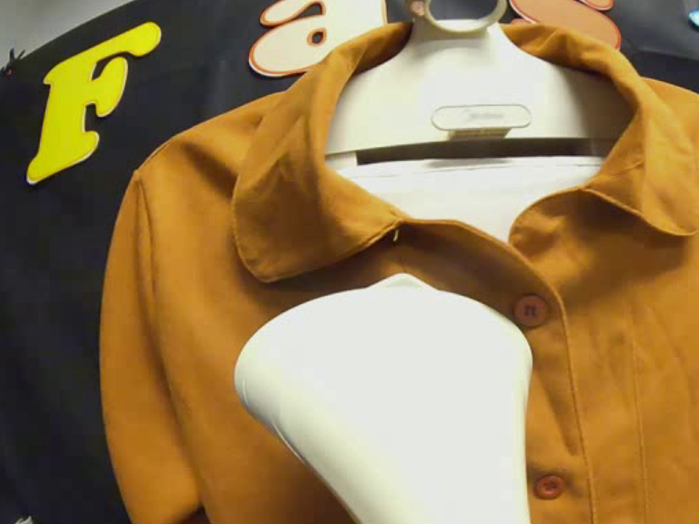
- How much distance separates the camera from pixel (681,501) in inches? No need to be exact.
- 6in.
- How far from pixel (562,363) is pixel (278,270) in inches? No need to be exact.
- 5in.
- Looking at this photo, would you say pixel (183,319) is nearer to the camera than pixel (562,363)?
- No.
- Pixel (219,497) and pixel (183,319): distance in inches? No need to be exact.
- 4in.
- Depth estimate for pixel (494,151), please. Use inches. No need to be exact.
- 8in.
